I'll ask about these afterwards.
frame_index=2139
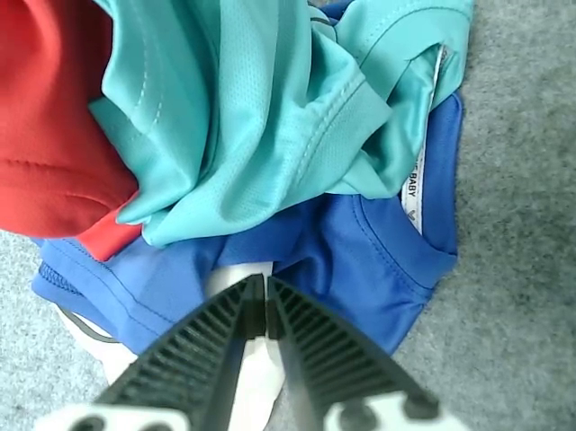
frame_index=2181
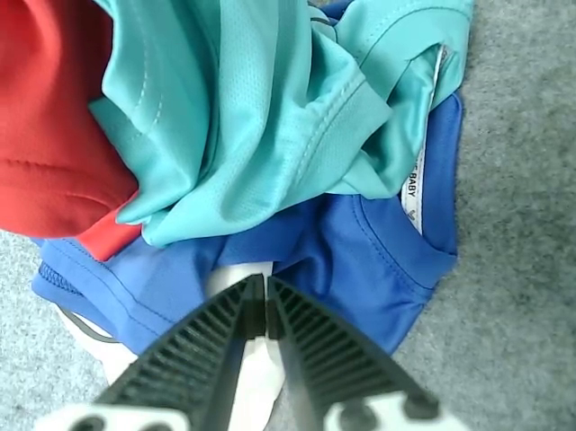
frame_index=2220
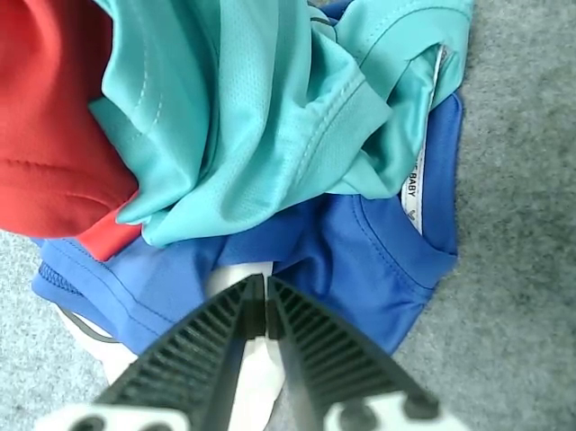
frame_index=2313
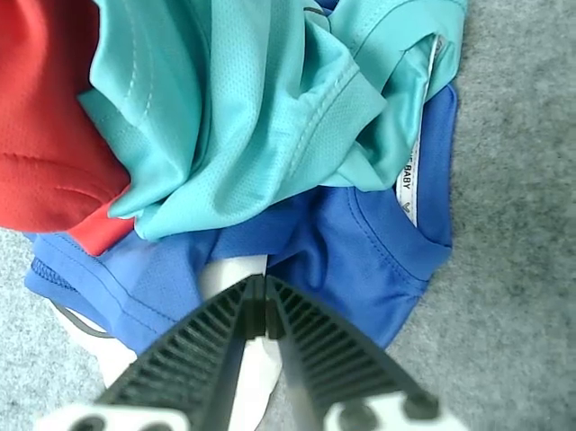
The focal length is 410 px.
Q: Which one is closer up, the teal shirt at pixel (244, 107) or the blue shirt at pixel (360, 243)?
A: the teal shirt
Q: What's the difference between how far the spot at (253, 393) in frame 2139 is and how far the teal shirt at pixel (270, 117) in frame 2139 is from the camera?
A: 1.7 inches
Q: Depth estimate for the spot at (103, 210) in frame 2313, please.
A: 6.9 inches
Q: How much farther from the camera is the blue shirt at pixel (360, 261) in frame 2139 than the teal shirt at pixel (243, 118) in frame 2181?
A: 3.0 inches
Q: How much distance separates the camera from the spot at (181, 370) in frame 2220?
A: 3.5 inches
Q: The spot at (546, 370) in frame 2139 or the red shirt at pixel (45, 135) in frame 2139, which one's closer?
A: the red shirt at pixel (45, 135) in frame 2139
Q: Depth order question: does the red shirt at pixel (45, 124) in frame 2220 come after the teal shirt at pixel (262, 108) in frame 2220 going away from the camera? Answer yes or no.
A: no
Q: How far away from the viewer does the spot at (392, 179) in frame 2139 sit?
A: 7.1 inches
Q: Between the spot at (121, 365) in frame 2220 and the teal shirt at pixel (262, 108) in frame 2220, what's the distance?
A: 6.3 inches
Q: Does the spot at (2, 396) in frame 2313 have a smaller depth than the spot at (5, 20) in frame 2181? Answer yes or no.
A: no
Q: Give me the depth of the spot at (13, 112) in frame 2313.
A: 4.5 inches
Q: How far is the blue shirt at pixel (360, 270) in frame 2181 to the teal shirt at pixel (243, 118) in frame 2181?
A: 4.5 inches
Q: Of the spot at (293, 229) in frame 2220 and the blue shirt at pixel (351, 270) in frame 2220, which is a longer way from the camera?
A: the blue shirt at pixel (351, 270) in frame 2220
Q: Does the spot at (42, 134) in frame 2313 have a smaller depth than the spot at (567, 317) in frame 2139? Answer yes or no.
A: yes
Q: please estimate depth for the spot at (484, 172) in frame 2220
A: 8.3 inches
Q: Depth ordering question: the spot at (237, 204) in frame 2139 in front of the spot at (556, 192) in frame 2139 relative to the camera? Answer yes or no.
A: yes
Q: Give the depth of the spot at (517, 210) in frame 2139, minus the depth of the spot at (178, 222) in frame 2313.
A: 2.1 inches
